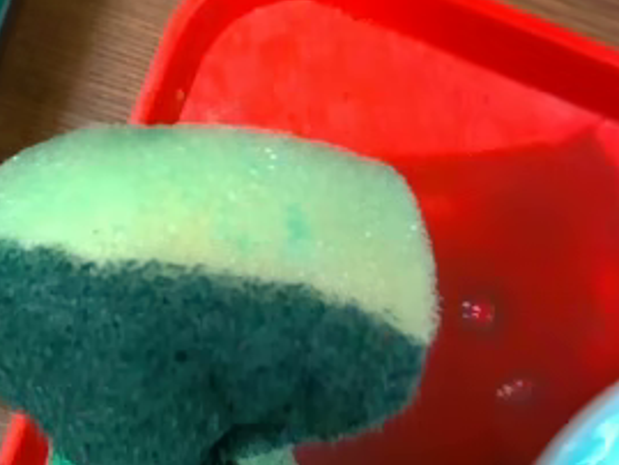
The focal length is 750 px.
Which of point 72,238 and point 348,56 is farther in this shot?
point 348,56

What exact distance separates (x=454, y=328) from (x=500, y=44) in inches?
3.52

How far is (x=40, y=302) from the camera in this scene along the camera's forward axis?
0.07 m

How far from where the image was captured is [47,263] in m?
0.07

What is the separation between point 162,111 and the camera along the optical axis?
0.22 metres

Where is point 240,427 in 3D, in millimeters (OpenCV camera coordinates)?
(-8, 21, 81)

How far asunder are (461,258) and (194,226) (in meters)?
0.18

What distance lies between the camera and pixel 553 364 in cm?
25.7

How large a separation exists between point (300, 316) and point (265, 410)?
11mm

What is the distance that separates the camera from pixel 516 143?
0.833ft

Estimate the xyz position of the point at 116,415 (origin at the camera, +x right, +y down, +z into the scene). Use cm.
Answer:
(-2.0, 1.9, 7.4)

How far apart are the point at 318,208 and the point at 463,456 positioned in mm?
183

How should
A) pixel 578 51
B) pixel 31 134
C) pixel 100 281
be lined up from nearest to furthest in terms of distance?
1. pixel 100 281
2. pixel 31 134
3. pixel 578 51

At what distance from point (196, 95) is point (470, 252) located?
10.0 centimetres

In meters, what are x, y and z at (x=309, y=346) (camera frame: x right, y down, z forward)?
(0.000, 0.012, 0.081)

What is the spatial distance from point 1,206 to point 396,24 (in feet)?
0.61

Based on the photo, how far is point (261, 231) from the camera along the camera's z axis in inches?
3.24

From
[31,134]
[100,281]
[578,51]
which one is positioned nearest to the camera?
[100,281]

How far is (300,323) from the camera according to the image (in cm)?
8.0

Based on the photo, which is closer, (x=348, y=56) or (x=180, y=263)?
(x=180, y=263)

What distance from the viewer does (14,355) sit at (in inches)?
2.89

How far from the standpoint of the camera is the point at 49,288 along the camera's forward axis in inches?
2.86

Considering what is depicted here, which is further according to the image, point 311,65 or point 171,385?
point 311,65
